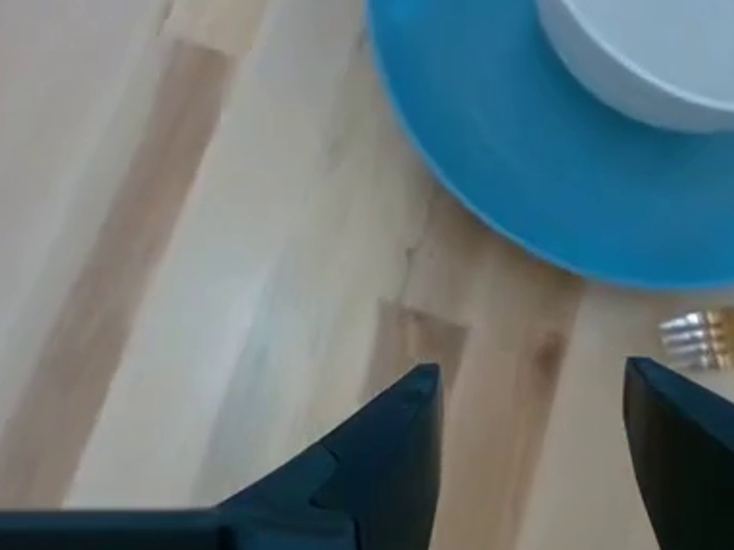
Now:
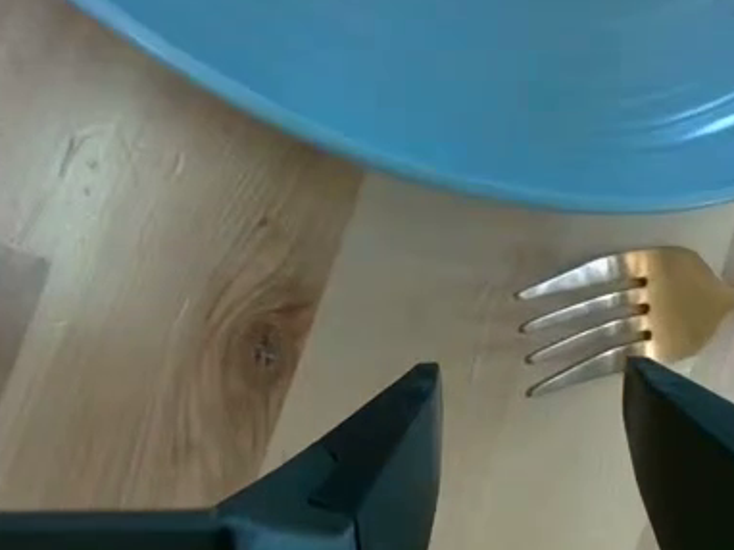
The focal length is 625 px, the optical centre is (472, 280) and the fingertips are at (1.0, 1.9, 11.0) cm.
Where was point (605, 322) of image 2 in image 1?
[700, 346]
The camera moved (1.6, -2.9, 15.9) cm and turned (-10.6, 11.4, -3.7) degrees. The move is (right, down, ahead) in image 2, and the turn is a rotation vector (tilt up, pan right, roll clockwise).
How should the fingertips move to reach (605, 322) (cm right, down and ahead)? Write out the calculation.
Match in image 1: (700, 346)
Lens distortion: small
Corrected for the turn = (700, 346) rotated by (10.6, -11.4, 3.7) degrees = (565, 239)
Disparity in y = 239 - 322 = -83 px
Pixels from centre = 239 - 280 = -41 px
Depth = (focal length * move down - pixels from centre * move ahead) / disparity = (625 * (-2.9) - (-41) * 15.9) / (-83) = (-1812.5 - (-651.9)) / (-83) = -1160.6 / (-83) = 14.0 cm
Right of the camera = (x - centre x) * depth / focal length = (605 - 472) * 14.0 / 625 = 3.0 cm
Down from the camera = (y - centre y) * depth / focal length = (322 - 280) * 14.0 / 625 = 0.9 cm
Offset = (right, down, depth) - fingertips = (3.0, 0.9, 14.0) - (1.0, 1.9, 11.0) = (2.0, -1.0, 3.0) cm
Between the fingers? no
